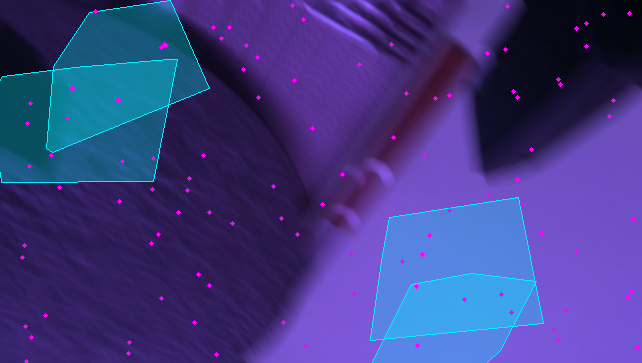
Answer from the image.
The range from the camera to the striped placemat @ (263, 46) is 17.2 centimeters.
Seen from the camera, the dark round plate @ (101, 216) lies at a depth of 18.5 centimeters.
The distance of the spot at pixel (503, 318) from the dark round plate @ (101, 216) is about 24.7 centimeters.
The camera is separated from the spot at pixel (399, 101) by 18.3 centimeters.
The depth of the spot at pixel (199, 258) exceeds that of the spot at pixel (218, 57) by 2.6 centimeters.
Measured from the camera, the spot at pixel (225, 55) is 17.1 centimeters away.
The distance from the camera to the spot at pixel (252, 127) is 16.6 centimeters.
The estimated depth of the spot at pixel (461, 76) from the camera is 18.1 centimeters.
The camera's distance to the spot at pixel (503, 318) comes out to 26.9 centimeters.
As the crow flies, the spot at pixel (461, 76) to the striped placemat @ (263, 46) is 8.6 centimeters.
